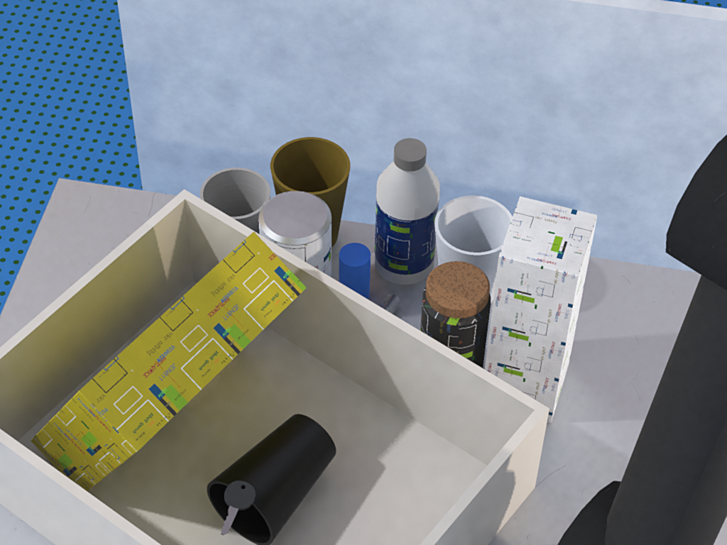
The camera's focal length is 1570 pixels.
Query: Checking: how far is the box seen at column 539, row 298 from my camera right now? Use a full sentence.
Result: The camera's distance to the box seen at column 539, row 298 comes out to 131 cm.
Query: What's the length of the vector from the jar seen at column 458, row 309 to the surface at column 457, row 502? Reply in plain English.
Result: Straight-line distance, the jar seen at column 458, row 309 to the surface at column 457, row 502: 19 cm.
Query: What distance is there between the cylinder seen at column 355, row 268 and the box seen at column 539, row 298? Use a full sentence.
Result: The actual distance between the cylinder seen at column 355, row 268 and the box seen at column 539, row 298 is close to 23 cm.
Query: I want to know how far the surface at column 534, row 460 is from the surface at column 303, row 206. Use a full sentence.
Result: The estimated distance from the surface at column 303, row 206 to the surface at column 534, row 460 is 31 cm.
